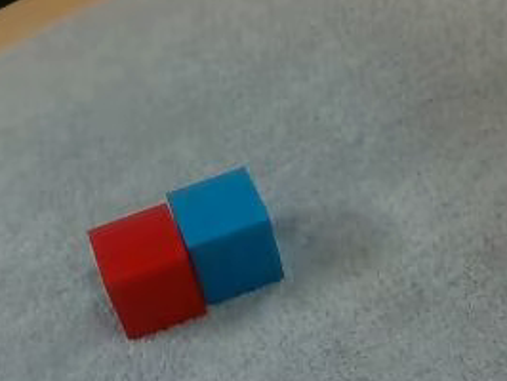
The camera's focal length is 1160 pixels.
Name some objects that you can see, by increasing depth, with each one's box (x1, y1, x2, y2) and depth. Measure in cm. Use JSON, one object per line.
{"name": "red cube", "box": [88, 204, 206, 339], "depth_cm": 50.9}
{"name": "blue cube", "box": [168, 168, 284, 303], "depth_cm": 51.7}

